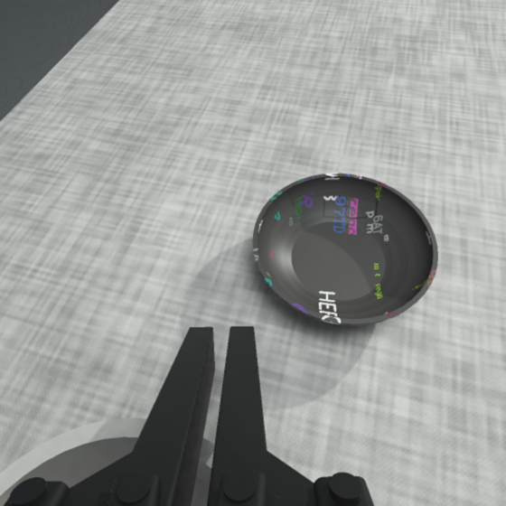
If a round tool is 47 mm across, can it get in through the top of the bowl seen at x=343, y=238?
yes

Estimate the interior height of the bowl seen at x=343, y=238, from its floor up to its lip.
17 mm

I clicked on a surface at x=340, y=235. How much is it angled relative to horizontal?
0°

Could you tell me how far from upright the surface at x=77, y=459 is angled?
6°

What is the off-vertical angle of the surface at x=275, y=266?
52°

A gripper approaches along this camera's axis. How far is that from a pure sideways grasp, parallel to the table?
57°

